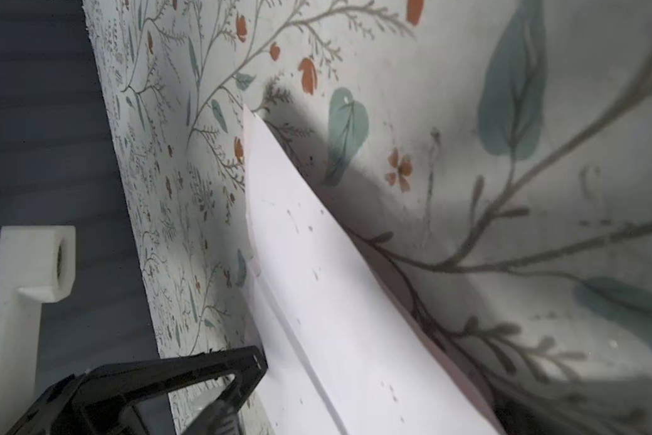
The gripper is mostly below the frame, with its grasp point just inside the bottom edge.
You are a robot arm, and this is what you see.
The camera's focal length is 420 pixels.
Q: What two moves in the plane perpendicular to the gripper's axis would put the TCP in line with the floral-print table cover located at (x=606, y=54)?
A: right by 3.9cm and up by 7.5cm
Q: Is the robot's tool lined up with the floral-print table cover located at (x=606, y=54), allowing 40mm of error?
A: no
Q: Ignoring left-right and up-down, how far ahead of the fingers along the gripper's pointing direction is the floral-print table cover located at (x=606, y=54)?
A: approx. 0.5cm
